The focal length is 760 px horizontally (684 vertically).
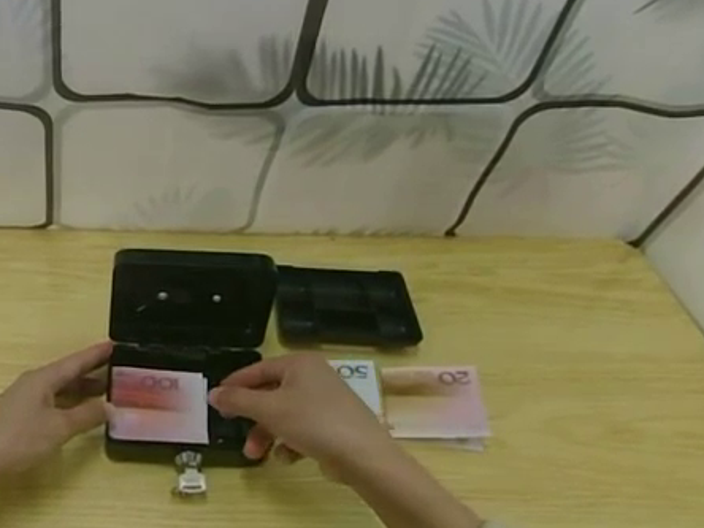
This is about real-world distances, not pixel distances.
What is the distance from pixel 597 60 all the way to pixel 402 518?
434 mm

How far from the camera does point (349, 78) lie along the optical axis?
2.056 ft

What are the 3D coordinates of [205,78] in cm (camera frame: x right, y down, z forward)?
(-10.7, -16.0, 58.4)

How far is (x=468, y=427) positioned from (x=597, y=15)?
0.362m

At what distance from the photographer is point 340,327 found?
69.5cm

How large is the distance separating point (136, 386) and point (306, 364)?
0.144 m

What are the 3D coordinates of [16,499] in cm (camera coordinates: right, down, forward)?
(-23.1, 19.1, 51.6)

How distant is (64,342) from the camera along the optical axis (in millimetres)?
633

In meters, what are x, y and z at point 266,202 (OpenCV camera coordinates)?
(-0.077, -0.064, 0.733)

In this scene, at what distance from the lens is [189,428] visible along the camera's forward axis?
58.9 centimetres

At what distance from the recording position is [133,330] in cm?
59.8

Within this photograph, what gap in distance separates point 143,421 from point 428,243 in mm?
362

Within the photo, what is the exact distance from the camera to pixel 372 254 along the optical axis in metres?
0.766

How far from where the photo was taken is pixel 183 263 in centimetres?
59.0

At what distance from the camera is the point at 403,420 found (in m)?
0.661

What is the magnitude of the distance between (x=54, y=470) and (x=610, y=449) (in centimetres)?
42.9

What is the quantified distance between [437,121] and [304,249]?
17.2cm

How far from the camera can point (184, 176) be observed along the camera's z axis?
2.213ft
